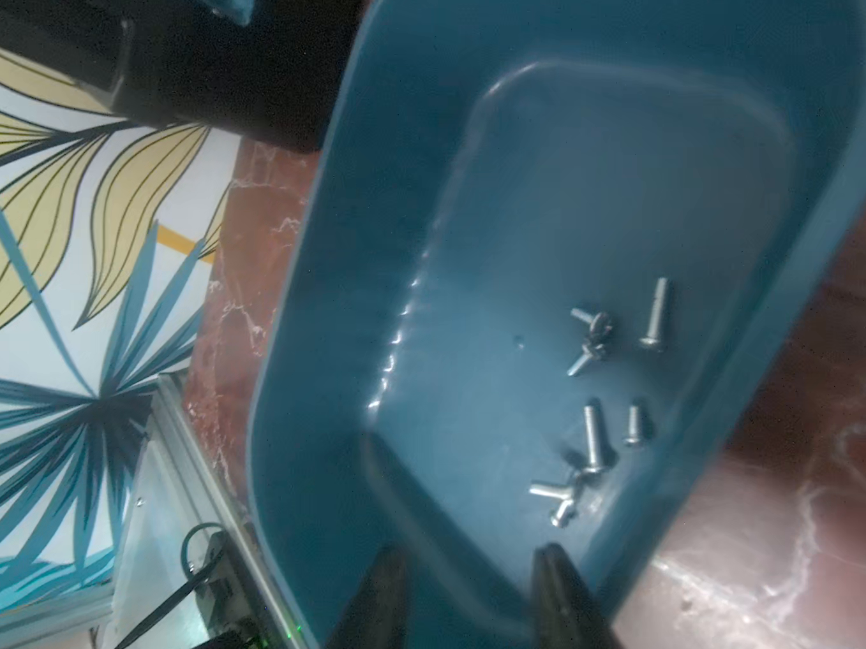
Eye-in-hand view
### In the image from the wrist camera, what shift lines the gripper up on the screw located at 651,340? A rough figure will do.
right: 6 cm and up: 2 cm

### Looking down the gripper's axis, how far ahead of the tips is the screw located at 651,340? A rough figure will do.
about 7 cm

